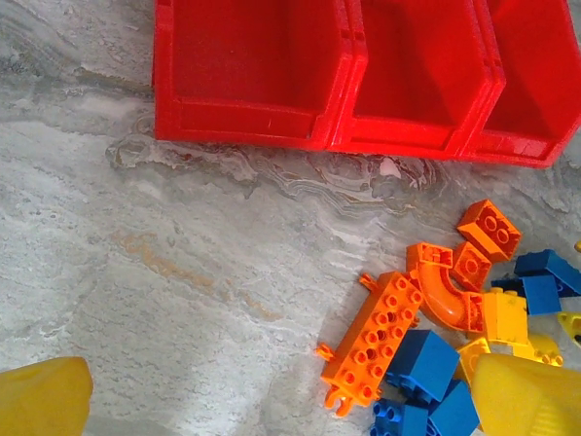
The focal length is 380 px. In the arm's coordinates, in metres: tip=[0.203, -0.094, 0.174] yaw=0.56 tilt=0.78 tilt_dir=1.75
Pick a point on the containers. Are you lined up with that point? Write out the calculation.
Containers: at (251, 121)
Going straight down, the gripper lands at: (189, 352)
Offset right in the picture ≈ 0.024 m
Offset up in the picture ≈ 0.144 m
Picture right, in the arm's axes = (cos(yaw), sin(yaw)) = (cos(0.56), sin(0.56)) = (0.847, 0.531)
Picture up, in the arm's axes = (-sin(yaw), cos(yaw)) = (-0.531, 0.847)
Move = offset right × picture right + offset up × picture up = 0.024 × (0.847, 0.531) + 0.144 × (-0.531, 0.847) = (-0.056, 0.135) m
Goal = tip + move = (0.203, -0.094) + (-0.056, 0.135) = (0.147, 0.041) m
Distance to move = √((-0.056)² + 0.135²) = 0.146 m
Lined up (within 0.02 m)? 0.146 ≥ 0.02, so no
